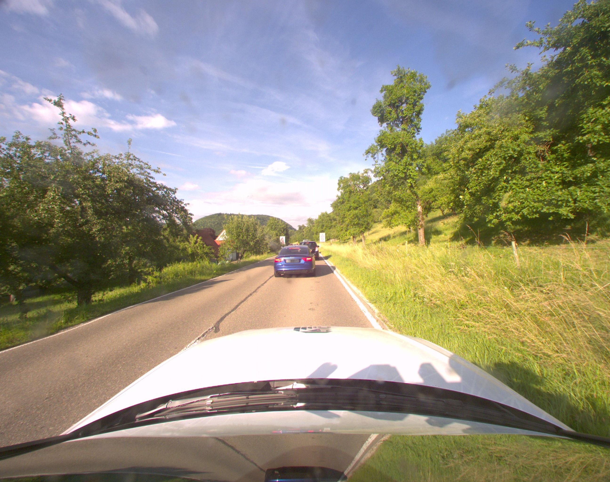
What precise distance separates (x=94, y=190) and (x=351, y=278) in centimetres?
1038

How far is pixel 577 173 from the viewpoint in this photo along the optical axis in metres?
6.19

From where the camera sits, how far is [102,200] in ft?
29.4

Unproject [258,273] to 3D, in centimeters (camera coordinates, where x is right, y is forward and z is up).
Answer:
(-262, 1174, -173)

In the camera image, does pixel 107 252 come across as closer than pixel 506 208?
No

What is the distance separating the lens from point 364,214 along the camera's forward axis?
24705 millimetres

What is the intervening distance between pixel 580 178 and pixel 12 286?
1660 cm

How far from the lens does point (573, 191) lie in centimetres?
600

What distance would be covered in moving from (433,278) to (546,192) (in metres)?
4.36

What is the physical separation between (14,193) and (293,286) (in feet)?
35.2

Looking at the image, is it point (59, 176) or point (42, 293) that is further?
point (42, 293)

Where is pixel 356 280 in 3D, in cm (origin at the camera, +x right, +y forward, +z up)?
(170, 827, -146)

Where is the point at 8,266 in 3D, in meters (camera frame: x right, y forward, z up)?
(-9.56, 7.26, -0.85)

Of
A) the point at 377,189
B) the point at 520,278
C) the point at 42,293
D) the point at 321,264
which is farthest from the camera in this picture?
the point at 42,293

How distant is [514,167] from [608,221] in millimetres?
3792

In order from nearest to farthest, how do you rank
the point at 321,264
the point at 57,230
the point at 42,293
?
the point at 57,230 → the point at 321,264 → the point at 42,293

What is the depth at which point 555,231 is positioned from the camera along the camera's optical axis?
8.66m

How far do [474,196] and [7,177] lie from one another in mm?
18020

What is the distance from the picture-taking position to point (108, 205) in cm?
937

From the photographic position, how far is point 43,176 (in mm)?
8041

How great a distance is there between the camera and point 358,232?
2462cm

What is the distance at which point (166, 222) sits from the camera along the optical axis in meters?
12.8

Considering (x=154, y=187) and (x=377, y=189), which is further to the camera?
(x=377, y=189)
